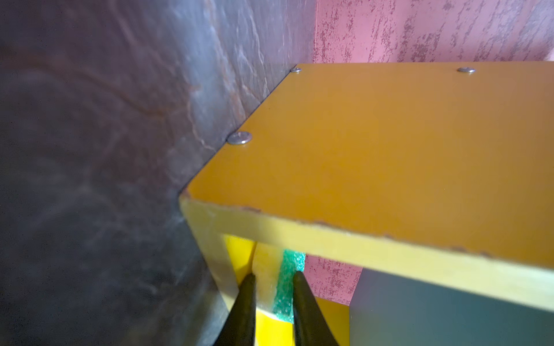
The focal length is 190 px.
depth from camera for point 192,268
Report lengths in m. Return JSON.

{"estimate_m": 0.07}

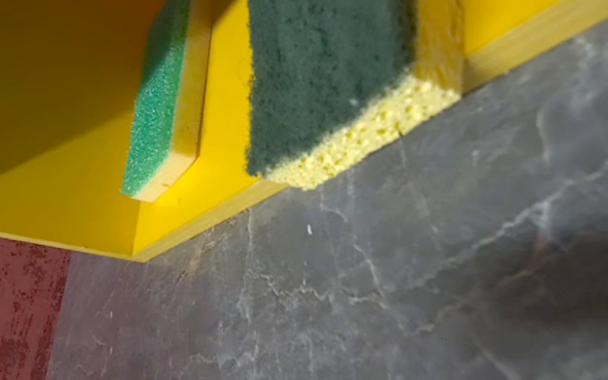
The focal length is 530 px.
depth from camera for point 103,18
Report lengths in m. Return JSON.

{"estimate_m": 0.36}

